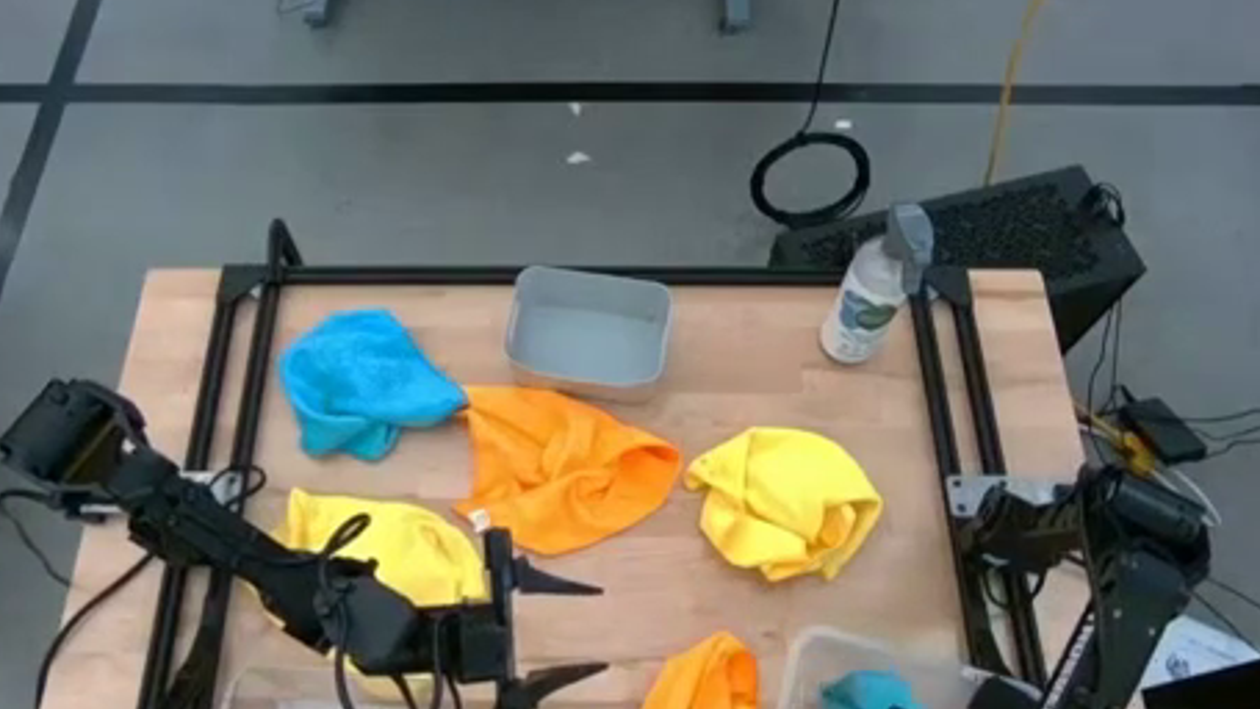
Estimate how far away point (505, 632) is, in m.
0.746
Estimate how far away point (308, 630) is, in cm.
73.1
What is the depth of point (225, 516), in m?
0.697
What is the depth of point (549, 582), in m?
0.741
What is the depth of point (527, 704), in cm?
71.9
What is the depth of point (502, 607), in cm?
74.8
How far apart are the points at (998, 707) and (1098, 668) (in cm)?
17.3
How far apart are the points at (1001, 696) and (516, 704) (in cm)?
40.2
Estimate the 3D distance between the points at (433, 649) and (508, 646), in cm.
6.4
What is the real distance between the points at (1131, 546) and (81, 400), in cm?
76.8
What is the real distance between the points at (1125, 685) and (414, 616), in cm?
51.9
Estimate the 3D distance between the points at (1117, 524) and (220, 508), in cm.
66.3
